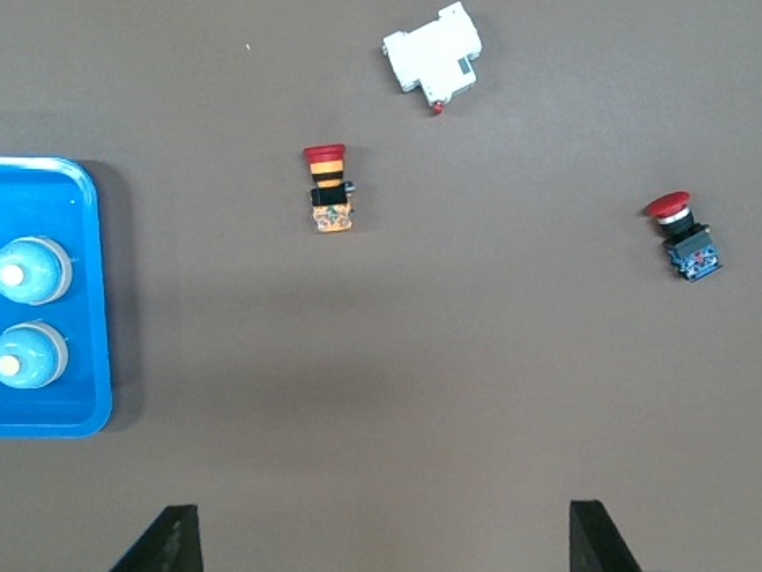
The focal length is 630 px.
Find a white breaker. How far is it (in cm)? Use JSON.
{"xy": [431, 56], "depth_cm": 53.8}
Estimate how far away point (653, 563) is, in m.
0.647
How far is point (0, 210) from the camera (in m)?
0.590
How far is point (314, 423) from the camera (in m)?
0.625
